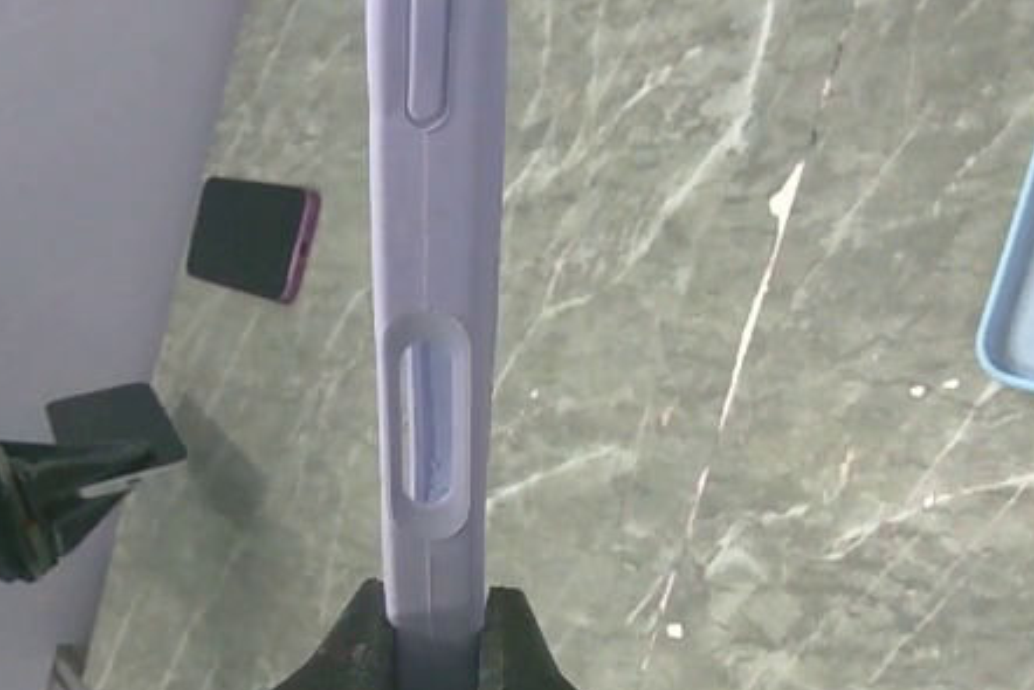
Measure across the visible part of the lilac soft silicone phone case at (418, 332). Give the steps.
Physical span ≈ 1.2 cm
Endpoints: (377, 332), (494, 332)
Apparent span = 494 − 377 = 117 px
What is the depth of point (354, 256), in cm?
57.4
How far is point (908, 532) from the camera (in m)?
0.317
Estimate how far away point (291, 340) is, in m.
0.613
